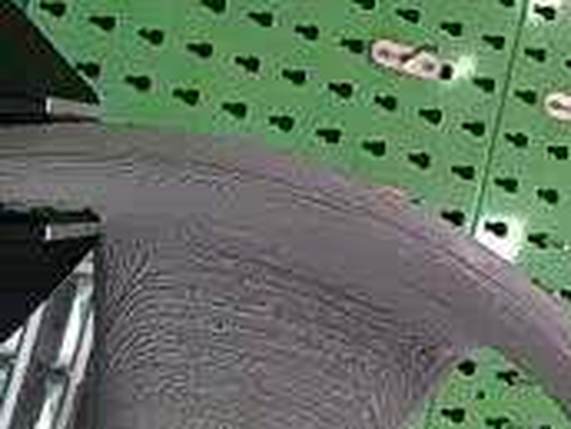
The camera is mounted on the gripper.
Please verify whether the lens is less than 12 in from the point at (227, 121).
Nope

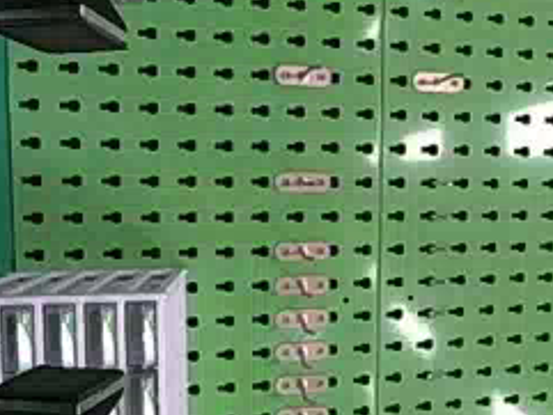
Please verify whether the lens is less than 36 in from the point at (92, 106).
Yep

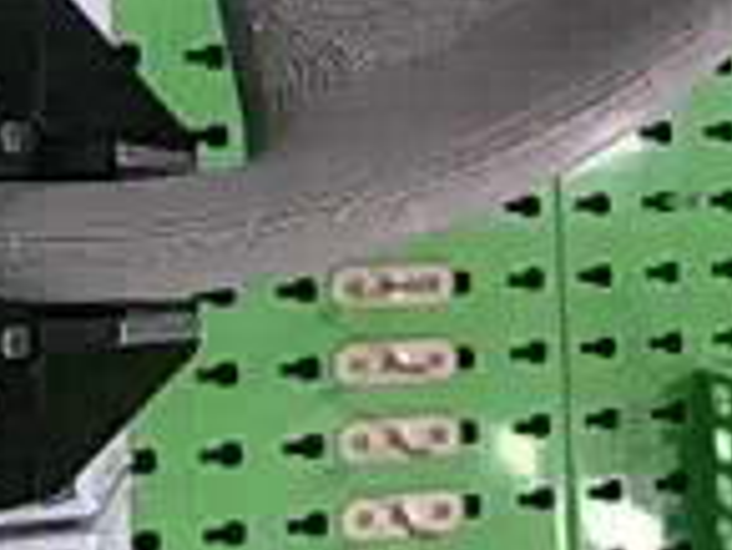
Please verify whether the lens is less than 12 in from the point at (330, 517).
Nope

